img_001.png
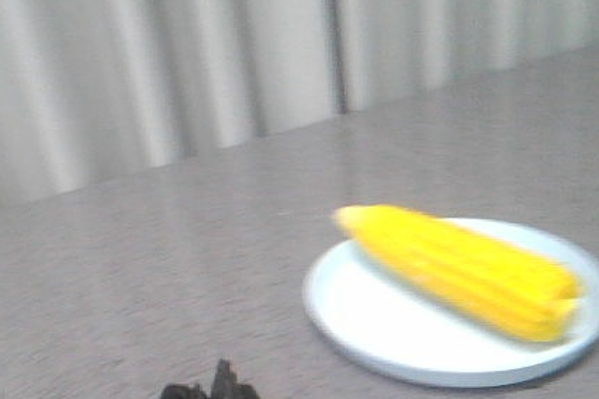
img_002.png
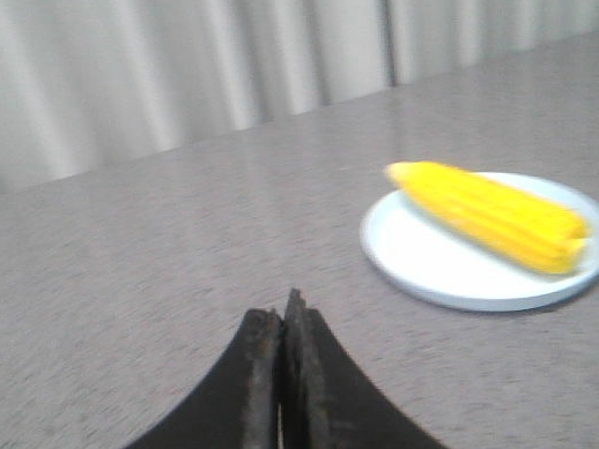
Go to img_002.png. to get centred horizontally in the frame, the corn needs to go left.
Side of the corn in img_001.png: right.
